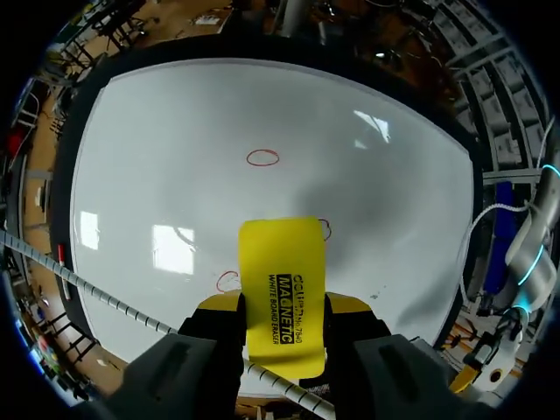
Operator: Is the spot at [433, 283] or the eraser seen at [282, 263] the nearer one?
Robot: The eraser seen at [282, 263]
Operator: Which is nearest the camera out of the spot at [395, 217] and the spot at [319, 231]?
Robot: The spot at [319, 231]
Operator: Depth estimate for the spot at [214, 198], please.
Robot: 0.207 meters
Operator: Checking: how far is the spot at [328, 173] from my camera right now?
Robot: 0.224 meters
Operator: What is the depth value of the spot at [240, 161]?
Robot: 0.209 meters
